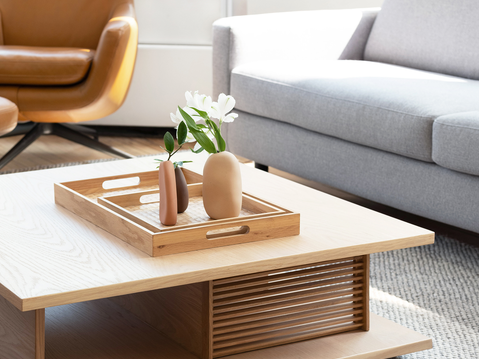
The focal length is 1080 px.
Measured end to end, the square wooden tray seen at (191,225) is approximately 0.5 m.
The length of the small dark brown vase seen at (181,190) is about 0.1 m.
